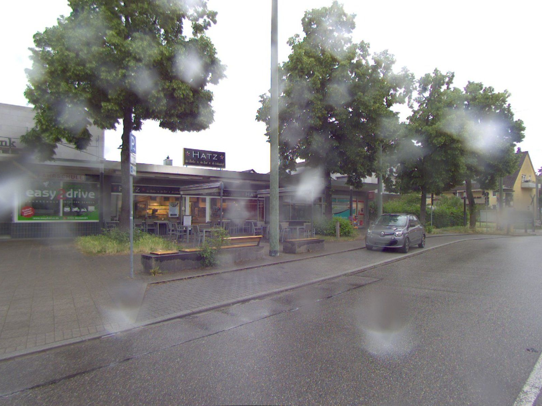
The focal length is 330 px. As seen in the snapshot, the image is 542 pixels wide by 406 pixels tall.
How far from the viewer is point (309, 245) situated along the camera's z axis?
42.8 feet

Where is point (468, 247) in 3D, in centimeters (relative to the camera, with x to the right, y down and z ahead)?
(844, 182, 1476)

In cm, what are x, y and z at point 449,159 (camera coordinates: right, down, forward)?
(1217, -287, 2355)

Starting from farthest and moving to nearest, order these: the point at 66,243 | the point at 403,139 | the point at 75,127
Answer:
the point at 403,139, the point at 66,243, the point at 75,127

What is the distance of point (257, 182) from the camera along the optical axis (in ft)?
78.3

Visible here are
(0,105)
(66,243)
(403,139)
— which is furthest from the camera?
(403,139)

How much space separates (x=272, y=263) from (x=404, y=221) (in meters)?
7.46

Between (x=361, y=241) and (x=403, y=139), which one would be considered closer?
(x=361, y=241)

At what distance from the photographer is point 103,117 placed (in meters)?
11.0

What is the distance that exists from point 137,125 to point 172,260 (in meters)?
9.40

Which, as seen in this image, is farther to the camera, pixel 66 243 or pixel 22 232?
pixel 22 232

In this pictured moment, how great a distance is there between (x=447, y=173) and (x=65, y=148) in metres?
28.3

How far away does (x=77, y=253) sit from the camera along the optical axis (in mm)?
10780

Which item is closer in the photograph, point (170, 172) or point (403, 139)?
point (170, 172)

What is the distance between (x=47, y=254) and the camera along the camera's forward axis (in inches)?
403

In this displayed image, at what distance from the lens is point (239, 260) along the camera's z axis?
392 inches

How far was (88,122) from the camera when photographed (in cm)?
1409

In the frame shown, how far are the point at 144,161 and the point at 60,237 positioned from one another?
5.54m

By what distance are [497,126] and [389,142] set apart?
1110 cm

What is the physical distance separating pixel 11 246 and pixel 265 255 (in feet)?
32.5

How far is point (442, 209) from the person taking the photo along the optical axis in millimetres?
35826

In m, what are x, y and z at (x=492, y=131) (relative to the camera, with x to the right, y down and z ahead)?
(17.47, -5.44, 27.47)

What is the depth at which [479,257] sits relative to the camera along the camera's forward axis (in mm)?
11635
